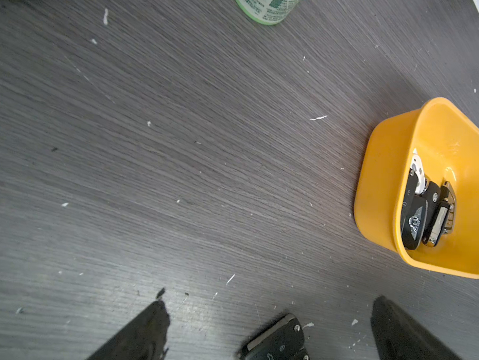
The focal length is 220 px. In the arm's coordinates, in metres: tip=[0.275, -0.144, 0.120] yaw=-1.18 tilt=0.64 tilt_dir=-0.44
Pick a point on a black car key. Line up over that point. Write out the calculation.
Black car key: pixel (272, 348)
Spot straight below the gripper: (207, 247)
Error right in the picture ~ 0.053 m
Error up in the picture ~ -0.092 m
Picture right, in the arm's axes = (cos(yaw), sin(yaw)) = (cos(-1.18), sin(-1.18)) = (0.381, -0.925)
Picture up, in the arm's axes = (-sin(yaw), cos(yaw)) = (0.925, 0.381)
Move = error right * picture right + error up * picture up = 0.053 * (0.381, -0.925) + (-0.092) * (0.925, 0.381) = (-0.065, -0.084) m
New position = tip + move = (0.275, -0.144) + (-0.065, -0.084) = (0.210, -0.228) m
Length of the move = sqrt((-0.065)**2 + (-0.084)**2) = 0.106 m
Lined up before moving (within 0.02 m)? 0.106 >= 0.02, so no
